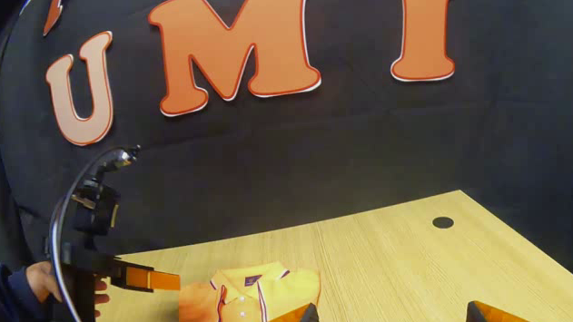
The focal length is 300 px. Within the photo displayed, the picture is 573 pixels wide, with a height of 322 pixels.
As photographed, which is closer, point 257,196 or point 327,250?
point 327,250

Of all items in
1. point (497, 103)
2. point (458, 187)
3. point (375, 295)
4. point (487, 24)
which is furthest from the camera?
point (458, 187)

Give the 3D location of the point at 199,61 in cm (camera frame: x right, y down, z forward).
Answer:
(-19.9, -23.6, 57.2)

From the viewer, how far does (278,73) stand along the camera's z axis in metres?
0.59

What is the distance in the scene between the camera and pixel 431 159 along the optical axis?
0.69m

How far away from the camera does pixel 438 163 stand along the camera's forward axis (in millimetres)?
692

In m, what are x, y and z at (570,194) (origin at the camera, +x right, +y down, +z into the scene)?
(0.743, 0.086, 0.497)

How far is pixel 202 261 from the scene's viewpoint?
0.69 meters

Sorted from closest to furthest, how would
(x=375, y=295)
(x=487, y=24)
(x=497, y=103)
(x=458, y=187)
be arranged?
(x=375, y=295), (x=487, y=24), (x=497, y=103), (x=458, y=187)

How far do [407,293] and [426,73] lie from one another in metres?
0.53

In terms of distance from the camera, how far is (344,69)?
0.58m

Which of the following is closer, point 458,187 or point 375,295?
point 375,295

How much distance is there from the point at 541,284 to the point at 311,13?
736mm

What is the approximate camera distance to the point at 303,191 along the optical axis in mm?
719

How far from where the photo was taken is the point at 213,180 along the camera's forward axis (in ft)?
2.29

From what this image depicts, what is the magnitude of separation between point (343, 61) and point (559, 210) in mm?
748

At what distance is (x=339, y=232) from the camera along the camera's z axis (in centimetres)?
68.6

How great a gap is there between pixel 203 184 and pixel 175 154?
0.11 metres

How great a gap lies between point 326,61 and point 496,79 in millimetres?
438

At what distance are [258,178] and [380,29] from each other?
468 millimetres

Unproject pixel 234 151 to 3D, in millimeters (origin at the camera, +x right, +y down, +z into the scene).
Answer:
(-121, -27, 666)

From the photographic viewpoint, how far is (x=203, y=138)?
0.65 metres

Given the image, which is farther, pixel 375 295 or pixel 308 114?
pixel 308 114
